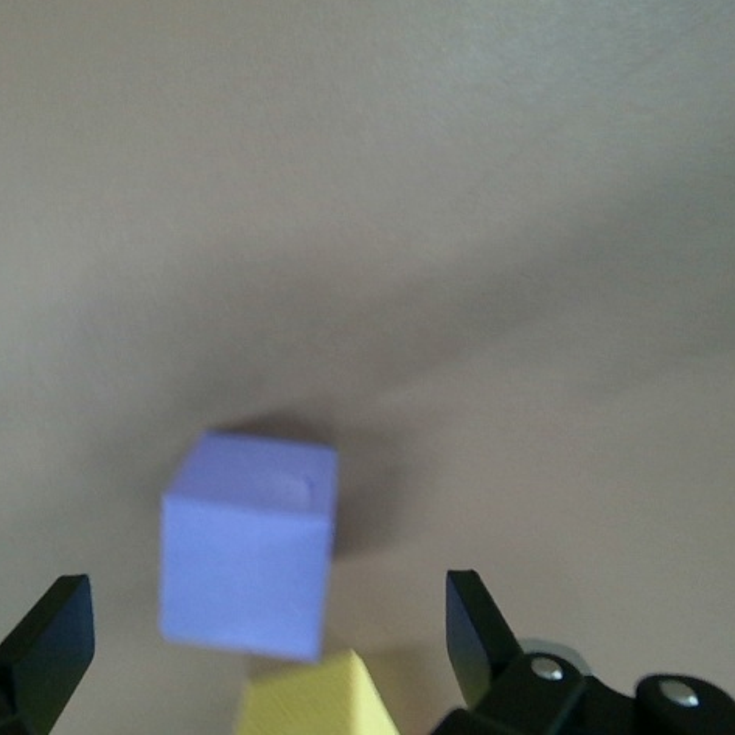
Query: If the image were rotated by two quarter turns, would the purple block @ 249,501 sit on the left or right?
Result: Right
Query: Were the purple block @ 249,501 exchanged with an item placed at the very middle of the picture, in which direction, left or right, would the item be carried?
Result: Left
